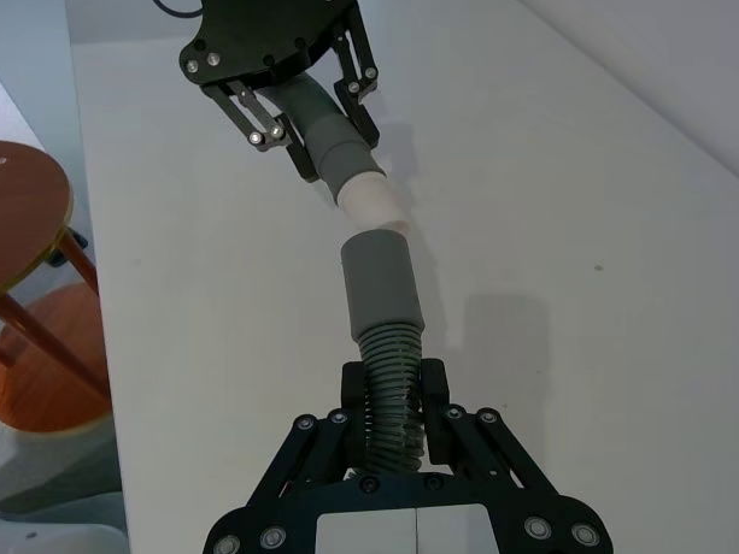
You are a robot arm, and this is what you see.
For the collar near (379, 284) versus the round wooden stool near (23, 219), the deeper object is the round wooden stool.
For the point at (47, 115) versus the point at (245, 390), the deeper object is the point at (47, 115).
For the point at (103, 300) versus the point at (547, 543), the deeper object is the point at (103, 300).
